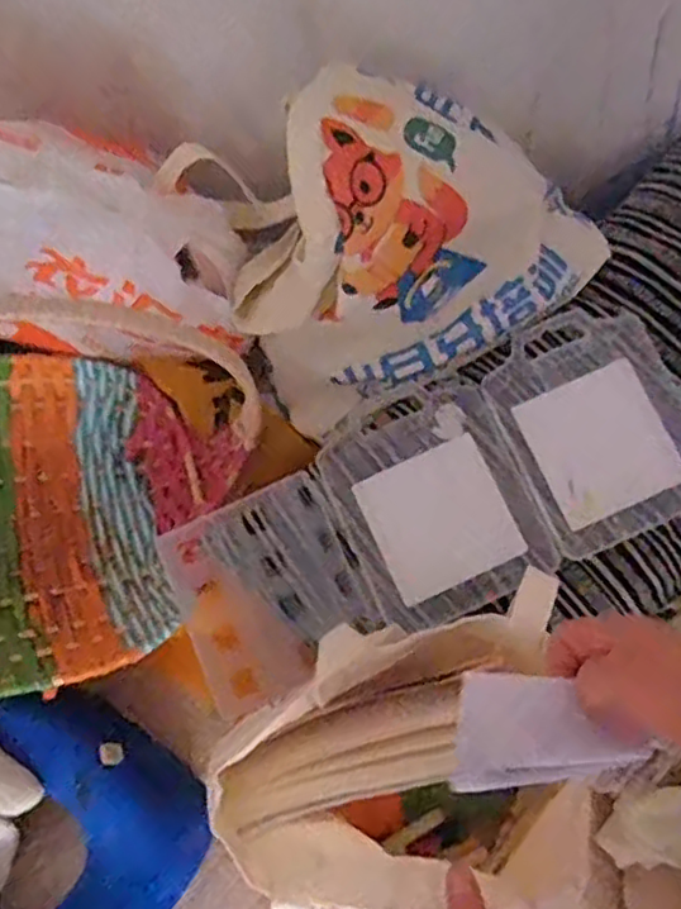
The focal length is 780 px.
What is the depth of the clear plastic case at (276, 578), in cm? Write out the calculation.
Edges: (227, 504), (302, 684)
True size ≈ 16.5 cm
Size in the image = √((302 − 227)² + (684 − 504)²) = 195 px
Depth = focal length × true size ÷ size in the image = 780 × 16.5 ÷ 195 = 66.0 cm
